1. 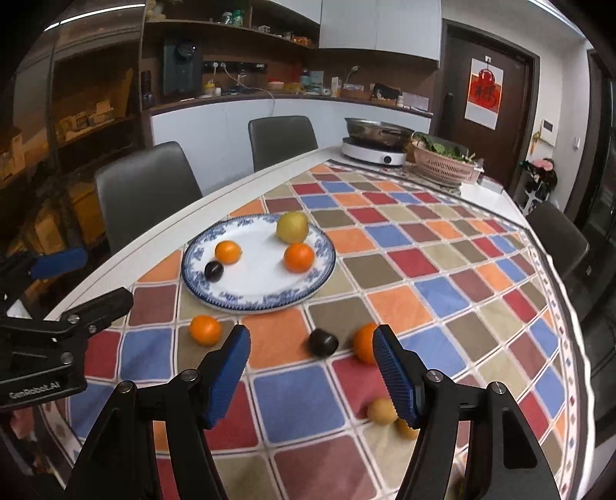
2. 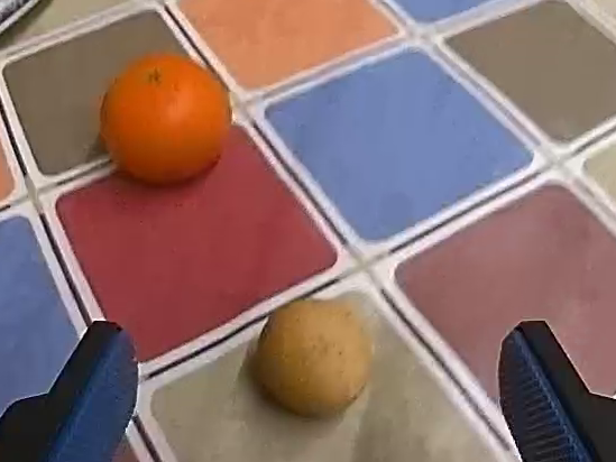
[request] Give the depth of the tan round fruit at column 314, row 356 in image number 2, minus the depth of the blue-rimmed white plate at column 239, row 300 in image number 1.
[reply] -10.3 centimetres
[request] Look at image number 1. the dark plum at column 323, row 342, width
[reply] 3.0 centimetres
